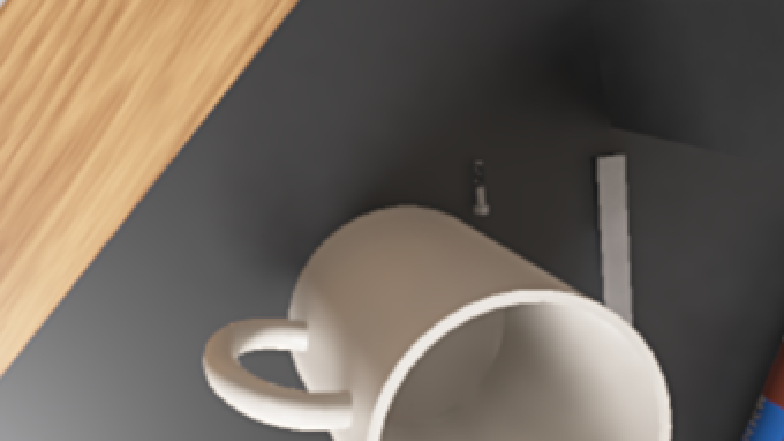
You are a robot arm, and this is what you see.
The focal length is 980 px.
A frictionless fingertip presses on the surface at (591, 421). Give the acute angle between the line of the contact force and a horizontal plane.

~0°

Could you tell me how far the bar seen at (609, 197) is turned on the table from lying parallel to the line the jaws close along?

~84°

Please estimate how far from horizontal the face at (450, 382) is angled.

~0°

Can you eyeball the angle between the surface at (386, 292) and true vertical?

~0°

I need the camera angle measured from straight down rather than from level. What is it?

~20°

